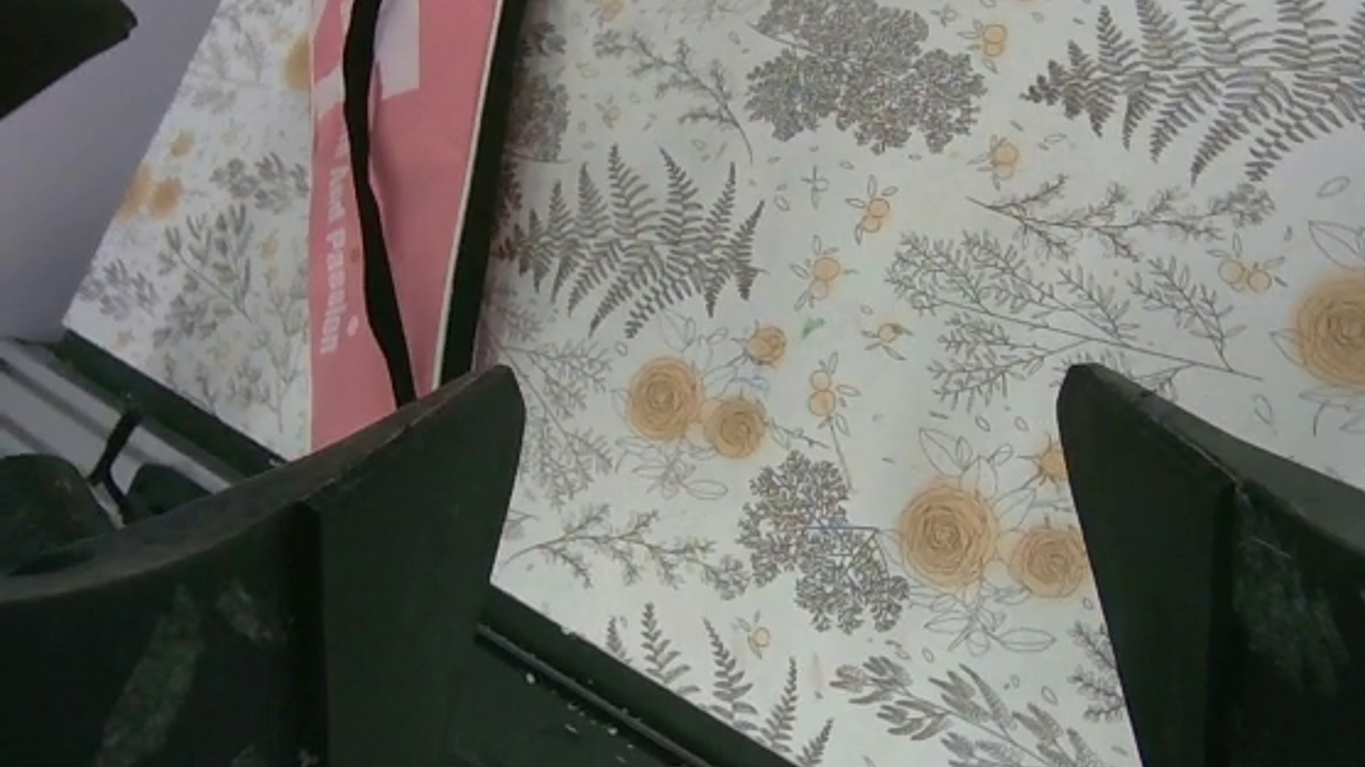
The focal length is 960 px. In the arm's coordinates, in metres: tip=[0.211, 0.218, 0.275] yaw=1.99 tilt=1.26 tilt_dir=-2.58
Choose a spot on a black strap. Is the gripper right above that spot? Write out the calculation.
Black strap: at (383, 309)
Where the gripper would land: (1069, 532)
Error right in the picture ≈ -0.314 m
Error up in the picture ≈ 0.117 m
Picture right, in the arm's axes = (cos(yaw), sin(yaw)) = (cos(1.99), sin(1.99)) = (-0.407, 0.913)
Picture up, in the arm's axes = (-sin(yaw), cos(yaw)) = (-0.913, -0.407)
Move = error right × picture right + error up × picture up = -0.314 × (-0.407, 0.913) + 0.117 × (-0.913, -0.407) = (0.021, -0.334) m
Target = tip + move = (0.211, 0.218) + (0.021, -0.334) = (0.232, -0.116) m
Length of the move = √(0.021² + (-0.334)²) = 0.335 m
Lined up (within 0.02 m)? 0.335 ≥ 0.02, so no
